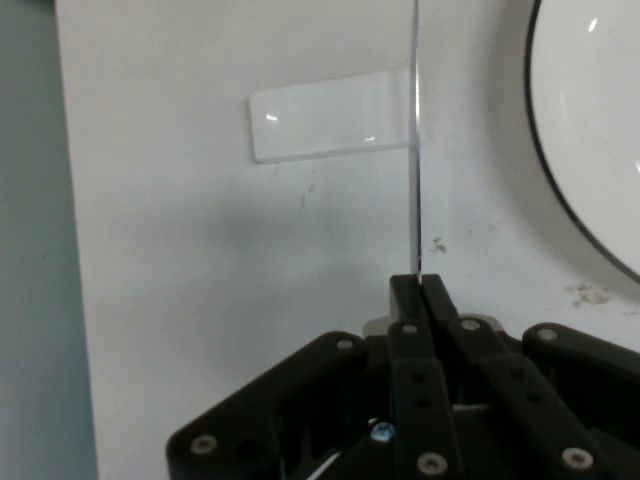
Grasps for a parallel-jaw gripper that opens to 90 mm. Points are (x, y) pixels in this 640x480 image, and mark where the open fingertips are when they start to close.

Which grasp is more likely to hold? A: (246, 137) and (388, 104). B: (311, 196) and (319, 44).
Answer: B

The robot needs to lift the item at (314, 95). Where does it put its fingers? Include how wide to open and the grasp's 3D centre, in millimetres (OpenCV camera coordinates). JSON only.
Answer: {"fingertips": [[335, 55], [338, 182]], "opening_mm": 55, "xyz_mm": [7, -52, 266]}

